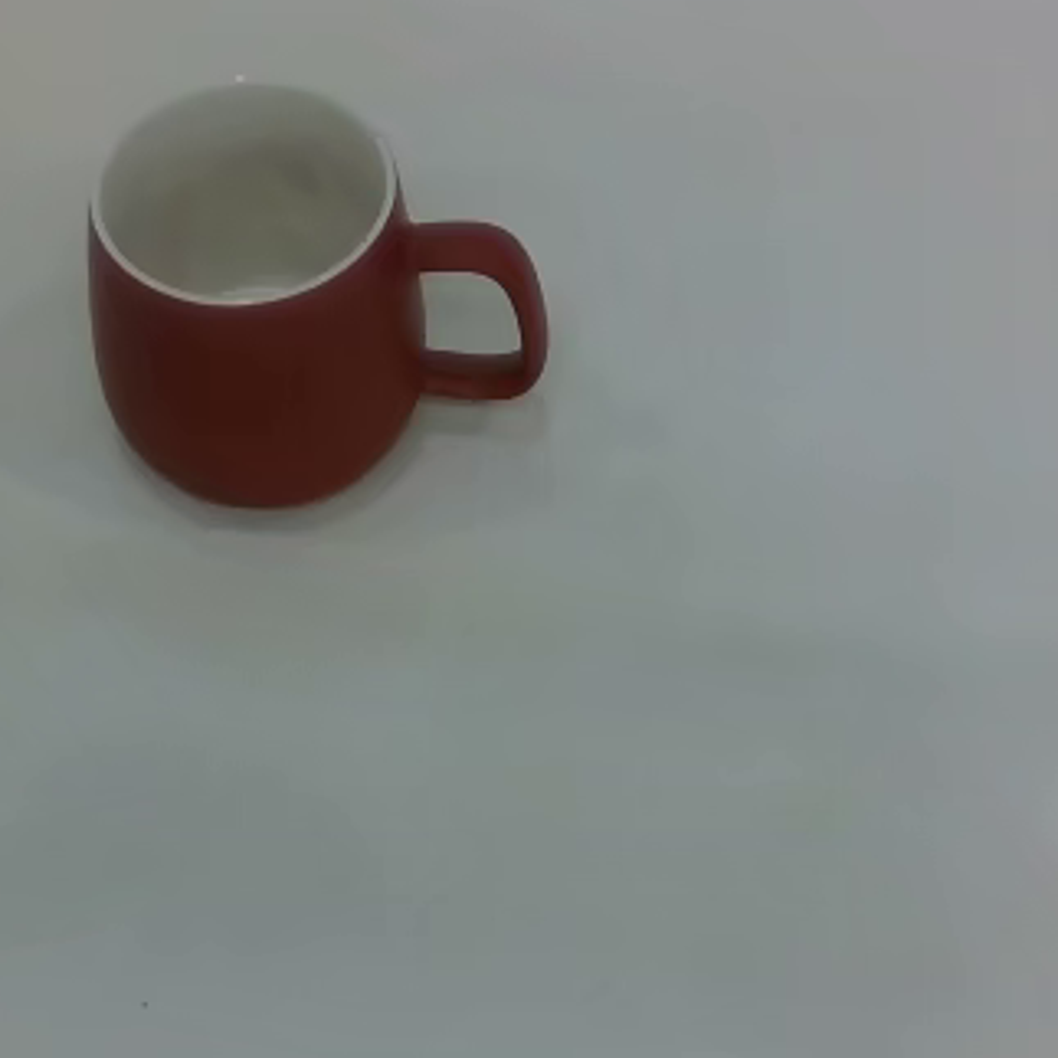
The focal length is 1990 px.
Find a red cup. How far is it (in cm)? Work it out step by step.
Position in the image: (260, 253)
Endpoints: (193, 95), (383, 454)
Span in pixels = sqrt((383 - 193)**2 + (454 - 95)**2) = 406 px
True span ~ 10.9 cm
Distance = focal length * true span / span in pixels = 1990 * 10.9 / 406 = 53.4 cm
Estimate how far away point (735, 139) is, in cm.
62.7
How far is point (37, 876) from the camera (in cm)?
51.6
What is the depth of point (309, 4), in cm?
66.0
